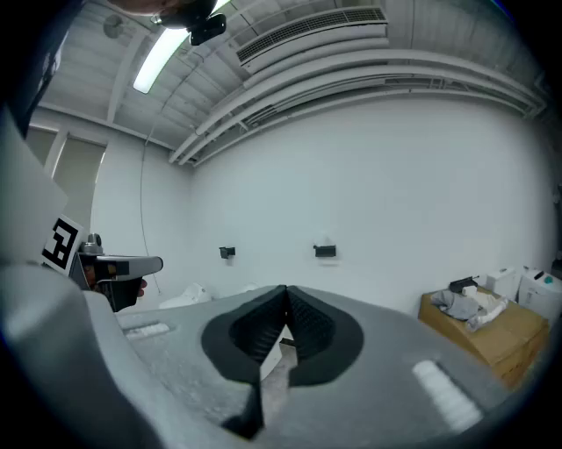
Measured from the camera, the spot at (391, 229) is 85.7 cm away.
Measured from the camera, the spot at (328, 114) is 113.7 cm away.
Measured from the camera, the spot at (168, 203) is 174.1 cm away.
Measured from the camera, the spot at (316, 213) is 112.8 cm away.
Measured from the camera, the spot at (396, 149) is 85.1 cm away.
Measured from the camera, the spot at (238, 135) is 170.1 cm away.
